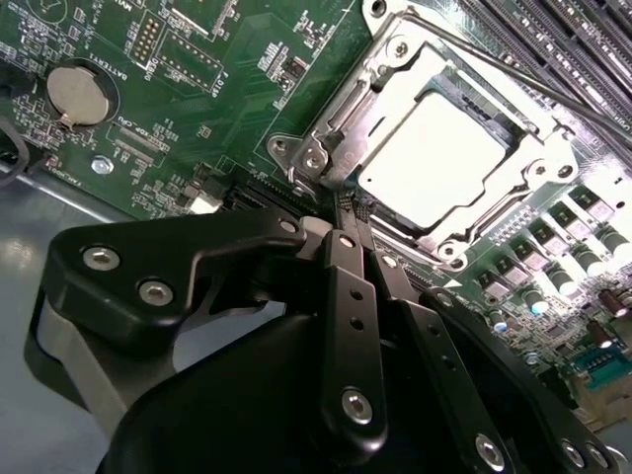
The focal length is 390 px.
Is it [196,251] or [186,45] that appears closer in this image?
[196,251]

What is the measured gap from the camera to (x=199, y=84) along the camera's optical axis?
0.438ft

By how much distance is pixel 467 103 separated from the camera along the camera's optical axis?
13.3 centimetres

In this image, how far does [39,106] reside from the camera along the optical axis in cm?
13.8

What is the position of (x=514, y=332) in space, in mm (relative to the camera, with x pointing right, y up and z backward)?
(104, -51, -201)

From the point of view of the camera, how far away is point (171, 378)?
65mm

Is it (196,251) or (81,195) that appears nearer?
(196,251)

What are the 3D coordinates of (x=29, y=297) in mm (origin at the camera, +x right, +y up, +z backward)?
(-135, -30, -183)

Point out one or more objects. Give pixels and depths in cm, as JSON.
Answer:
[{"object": "cpu cover", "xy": [537, 173], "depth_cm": 14.4}]

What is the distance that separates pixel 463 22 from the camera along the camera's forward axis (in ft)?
0.395

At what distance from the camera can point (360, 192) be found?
0.151 m

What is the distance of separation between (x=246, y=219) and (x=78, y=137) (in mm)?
86

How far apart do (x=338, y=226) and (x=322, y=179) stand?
2.2 cm

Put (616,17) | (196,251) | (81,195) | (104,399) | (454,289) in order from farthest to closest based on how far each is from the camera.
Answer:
(454,289) → (81,195) → (616,17) → (196,251) → (104,399)

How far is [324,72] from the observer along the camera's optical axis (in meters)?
0.131

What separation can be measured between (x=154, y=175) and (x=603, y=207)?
17.6 cm

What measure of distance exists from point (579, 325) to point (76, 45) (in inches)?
9.81

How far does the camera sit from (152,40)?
0.126 m
